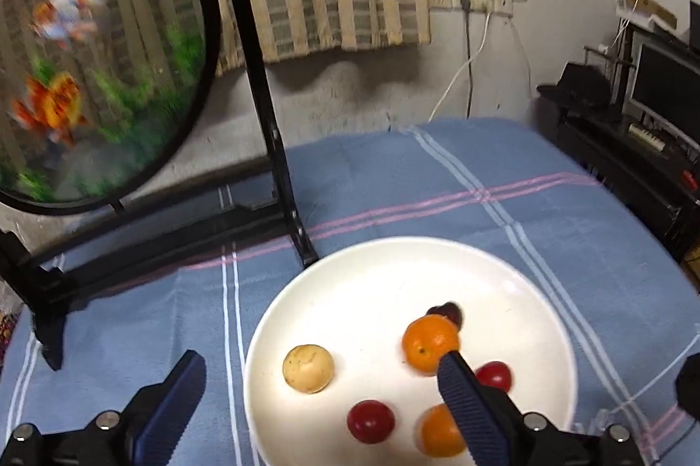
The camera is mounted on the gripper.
Turn the picture upside down. Is the round embroidered fish screen now to the right or left of the pale yellow fruit @ (x=308, y=369)? Right
After turning the image a quarter turn counterclockwise, would the pale yellow fruit @ (x=308, y=369) sit below or above the round embroidered fish screen? Above
